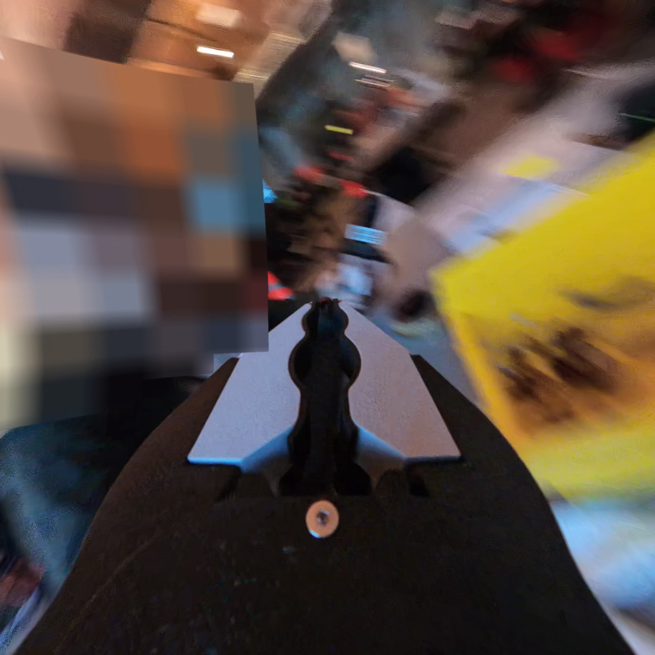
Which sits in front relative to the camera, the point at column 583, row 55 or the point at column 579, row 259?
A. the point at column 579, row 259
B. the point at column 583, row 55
A
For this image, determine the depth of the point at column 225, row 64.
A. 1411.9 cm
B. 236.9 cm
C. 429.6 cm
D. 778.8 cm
C
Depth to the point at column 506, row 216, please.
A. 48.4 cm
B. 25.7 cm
A
